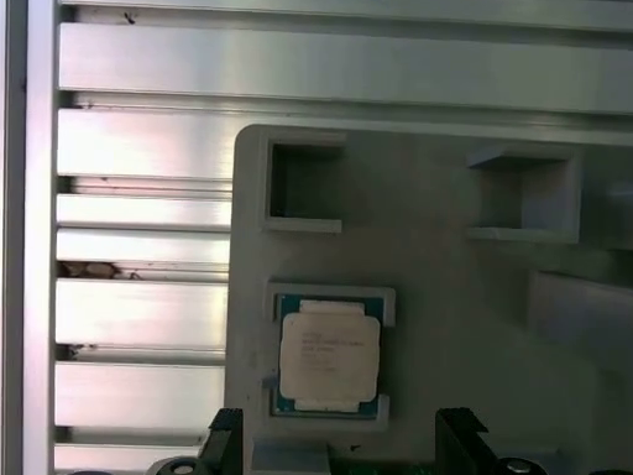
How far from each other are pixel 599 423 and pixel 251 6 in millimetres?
259

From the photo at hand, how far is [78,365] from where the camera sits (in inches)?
9.05

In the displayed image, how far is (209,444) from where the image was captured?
120mm

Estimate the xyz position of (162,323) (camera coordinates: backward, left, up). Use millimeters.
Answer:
(-231, 73, -41)

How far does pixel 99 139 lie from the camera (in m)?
0.226

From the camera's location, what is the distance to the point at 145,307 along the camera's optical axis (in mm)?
231

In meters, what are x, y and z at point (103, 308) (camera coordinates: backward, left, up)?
(-0.230, 0.101, -0.034)

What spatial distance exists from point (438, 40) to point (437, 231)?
0.298 ft

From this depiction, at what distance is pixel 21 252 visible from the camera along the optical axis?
0.228 meters

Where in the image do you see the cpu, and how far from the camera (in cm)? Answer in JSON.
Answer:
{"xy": [330, 359], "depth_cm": 21.3}

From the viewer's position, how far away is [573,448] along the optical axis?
237 millimetres

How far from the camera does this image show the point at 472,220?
228mm

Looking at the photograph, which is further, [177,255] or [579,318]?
[177,255]

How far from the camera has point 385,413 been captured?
219 mm

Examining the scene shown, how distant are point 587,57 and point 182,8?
194mm

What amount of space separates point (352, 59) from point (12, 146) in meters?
0.164

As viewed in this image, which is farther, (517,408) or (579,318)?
(517,408)
